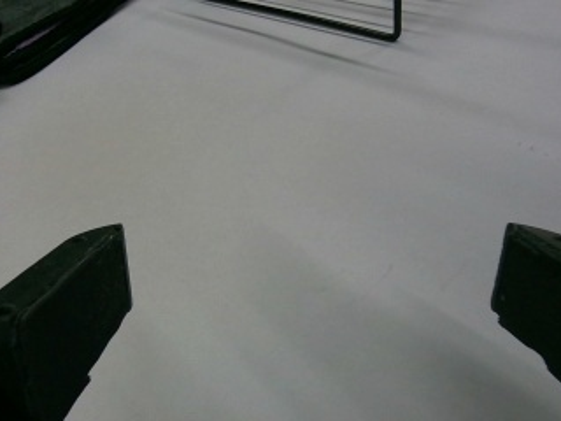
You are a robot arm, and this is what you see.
Pixel (197, 76) lies at roughly 25.6 cm from the camera.
Pixel (151, 135) lies at roughly 22.6 cm from the camera.
Pixel (374, 383) lies at roughly 12.0 cm from the camera.
Pixel (393, 158) lies at roughly 17.5 cm from the camera.
